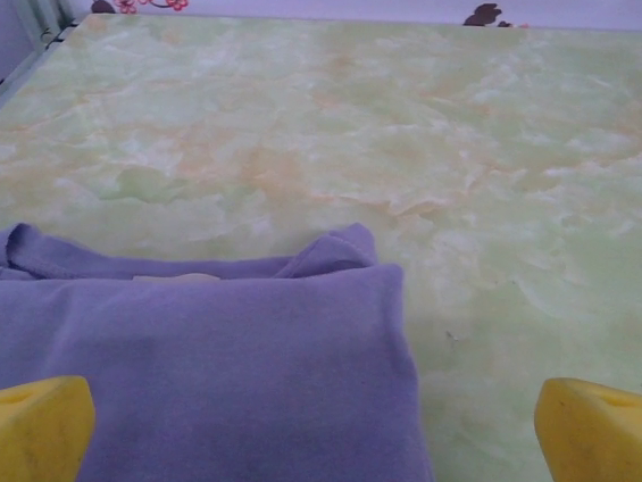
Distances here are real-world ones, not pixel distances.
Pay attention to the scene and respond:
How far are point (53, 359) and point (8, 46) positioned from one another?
35.2 cm

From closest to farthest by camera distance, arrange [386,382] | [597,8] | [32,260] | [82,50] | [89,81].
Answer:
[386,382] → [32,260] → [89,81] → [82,50] → [597,8]

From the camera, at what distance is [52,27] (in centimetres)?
39.3

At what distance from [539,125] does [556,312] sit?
0.464 ft

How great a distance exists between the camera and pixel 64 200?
228mm

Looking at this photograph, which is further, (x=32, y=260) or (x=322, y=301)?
(x=32, y=260)

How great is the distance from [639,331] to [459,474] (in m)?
0.102

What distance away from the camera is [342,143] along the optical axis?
26.5cm

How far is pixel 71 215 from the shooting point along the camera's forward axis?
0.727ft

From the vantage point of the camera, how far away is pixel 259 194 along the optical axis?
23.4cm

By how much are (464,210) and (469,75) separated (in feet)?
0.462

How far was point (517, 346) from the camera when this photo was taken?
0.182m

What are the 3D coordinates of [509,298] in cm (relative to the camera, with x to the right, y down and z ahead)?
(8.2, 2.5, 19.7)

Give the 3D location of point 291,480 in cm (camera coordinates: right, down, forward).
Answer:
(-0.8, 6.4, 11.9)

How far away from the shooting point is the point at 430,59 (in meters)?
0.334

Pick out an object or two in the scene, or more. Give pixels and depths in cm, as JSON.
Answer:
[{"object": "dusty purple t-shirt", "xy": [196, 382], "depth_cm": 13.2}]

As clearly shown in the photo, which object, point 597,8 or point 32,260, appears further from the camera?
point 597,8

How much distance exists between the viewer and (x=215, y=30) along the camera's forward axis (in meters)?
0.360
